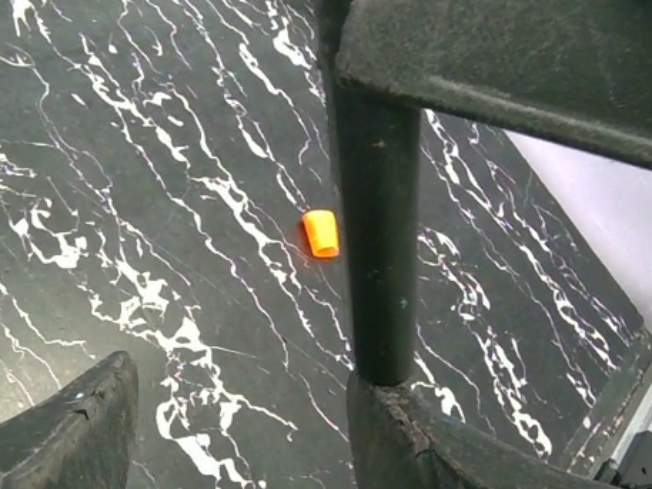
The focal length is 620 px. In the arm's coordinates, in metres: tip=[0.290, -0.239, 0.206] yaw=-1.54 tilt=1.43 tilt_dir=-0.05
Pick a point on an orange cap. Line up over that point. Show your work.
Orange cap: pixel (317, 218)
Spot straight below the gripper: (240, 368)
Gap right in the picture ≈ 0.155 m
Gap up in the picture ≈ 0.215 m
Picture right, in the arm's axes = (cos(yaw), sin(yaw)) = (cos(-1.54), sin(-1.54)) = (0.031, -1.000)
Picture up, in the arm's axes = (-sin(yaw), cos(yaw)) = (1.000, 0.031)
Move = gap right × picture right + gap up × picture up = 0.155 × (0.031, -1.000) + 0.215 × (1.000, 0.031) = (0.220, -0.148) m
New position = tip + move = (0.290, -0.239) + (0.220, -0.148) = (0.510, -0.387) m
Length of the move = √(0.220² + (-0.148)²) = 0.265 m
Already lined up (within 0.02 m)? 0.265 ≥ 0.02, so no
